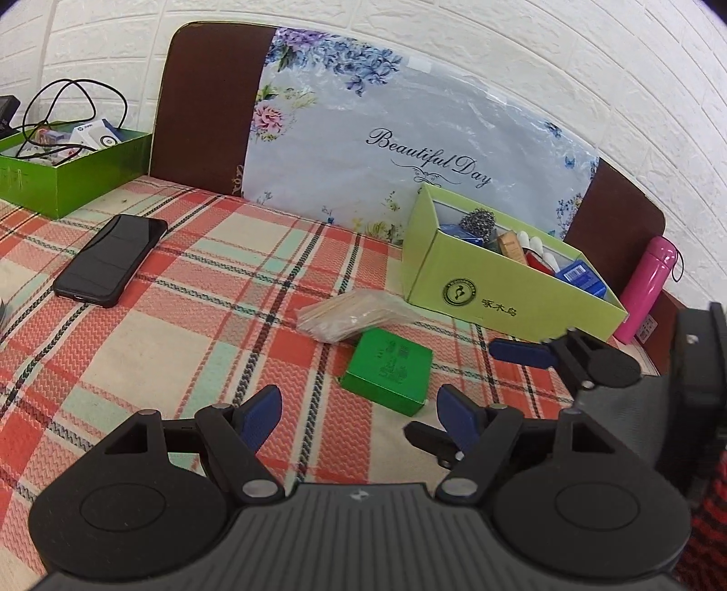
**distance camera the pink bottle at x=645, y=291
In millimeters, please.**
About 421 millimeters from the camera.

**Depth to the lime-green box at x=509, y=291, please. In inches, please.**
I'd estimate 13.0 inches.

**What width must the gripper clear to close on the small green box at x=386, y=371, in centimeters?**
6.2 centimeters or so.

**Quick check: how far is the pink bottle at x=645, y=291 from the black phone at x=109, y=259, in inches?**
29.2 inches

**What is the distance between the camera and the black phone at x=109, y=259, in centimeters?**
Depth: 25.2 centimeters.

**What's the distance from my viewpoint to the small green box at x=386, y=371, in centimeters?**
About 24.6 centimeters.

